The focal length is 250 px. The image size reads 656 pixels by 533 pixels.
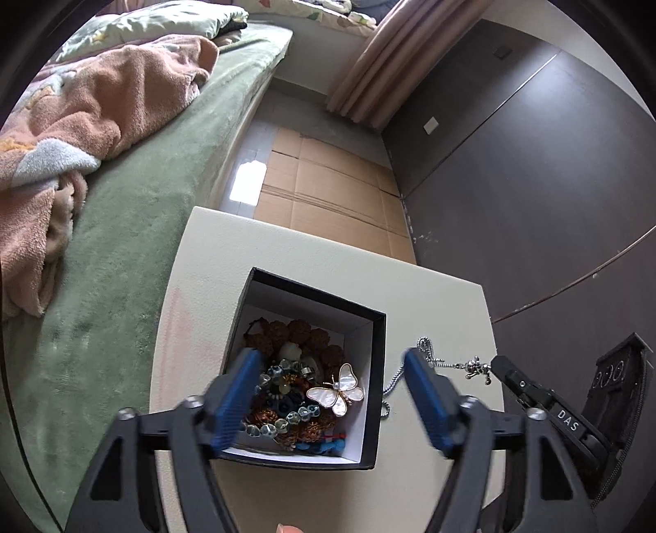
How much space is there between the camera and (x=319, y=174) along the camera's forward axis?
1.002 m

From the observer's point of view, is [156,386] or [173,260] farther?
[173,260]

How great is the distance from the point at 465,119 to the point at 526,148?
380mm

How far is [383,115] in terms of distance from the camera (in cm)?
128.6

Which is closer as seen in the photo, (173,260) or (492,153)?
(173,260)

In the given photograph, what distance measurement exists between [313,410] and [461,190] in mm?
981

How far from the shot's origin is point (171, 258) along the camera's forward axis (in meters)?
0.187

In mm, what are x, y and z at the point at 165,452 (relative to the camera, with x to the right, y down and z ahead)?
(-115, 116, 118)

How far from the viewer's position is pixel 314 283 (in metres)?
0.237

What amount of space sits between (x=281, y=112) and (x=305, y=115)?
143mm

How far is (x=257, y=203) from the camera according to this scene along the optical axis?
0.796 meters

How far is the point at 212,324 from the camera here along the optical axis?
6.95 inches

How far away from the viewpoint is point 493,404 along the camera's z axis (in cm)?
28.0

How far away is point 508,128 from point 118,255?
110.9 cm

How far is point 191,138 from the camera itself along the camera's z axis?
242mm

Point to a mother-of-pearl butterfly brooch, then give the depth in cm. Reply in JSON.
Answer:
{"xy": [337, 392], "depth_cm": 16.7}

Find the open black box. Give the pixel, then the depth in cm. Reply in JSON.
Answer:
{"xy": [379, 328], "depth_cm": 18.0}

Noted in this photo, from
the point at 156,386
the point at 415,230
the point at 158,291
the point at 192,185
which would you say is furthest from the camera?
the point at 415,230

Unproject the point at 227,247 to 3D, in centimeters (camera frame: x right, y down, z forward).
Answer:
(-9.0, -3.4, 20.8)
